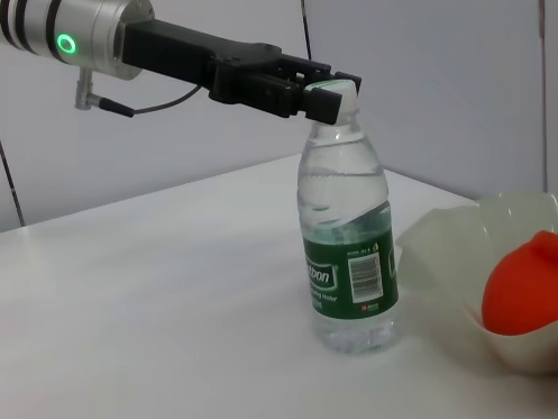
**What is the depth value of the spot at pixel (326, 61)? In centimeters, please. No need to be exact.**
89

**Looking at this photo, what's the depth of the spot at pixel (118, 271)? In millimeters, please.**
660

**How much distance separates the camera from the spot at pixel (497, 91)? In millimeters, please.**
625

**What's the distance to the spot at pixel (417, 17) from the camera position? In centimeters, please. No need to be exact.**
70

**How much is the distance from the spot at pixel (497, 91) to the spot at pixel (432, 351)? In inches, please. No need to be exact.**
11

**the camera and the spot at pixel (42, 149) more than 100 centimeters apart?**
No.

